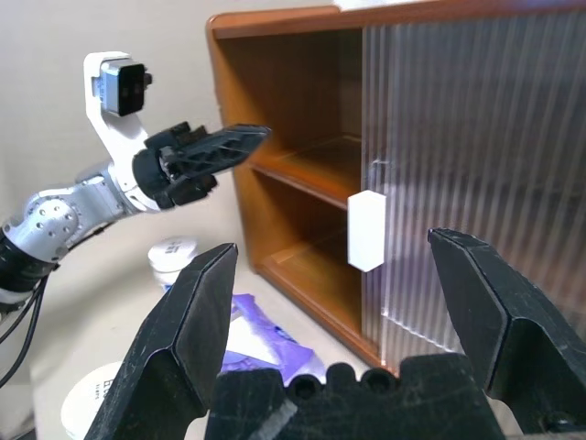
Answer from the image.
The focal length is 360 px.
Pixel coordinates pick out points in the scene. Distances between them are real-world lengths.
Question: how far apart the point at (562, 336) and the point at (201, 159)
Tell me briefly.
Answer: About 0.252 meters apart.

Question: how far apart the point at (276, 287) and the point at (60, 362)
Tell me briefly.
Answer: About 0.227 meters apart.

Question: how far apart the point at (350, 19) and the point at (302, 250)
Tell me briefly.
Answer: About 0.299 meters apart.

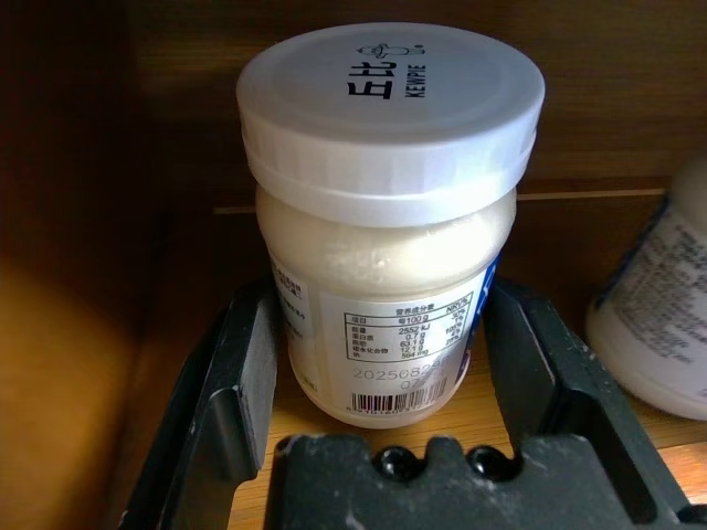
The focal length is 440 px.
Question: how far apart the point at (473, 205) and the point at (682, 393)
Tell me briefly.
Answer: About 0.089 meters apart.

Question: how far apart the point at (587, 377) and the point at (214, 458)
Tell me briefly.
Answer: About 0.061 meters apart.

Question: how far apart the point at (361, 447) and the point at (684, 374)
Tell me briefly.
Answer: About 0.094 meters apart.

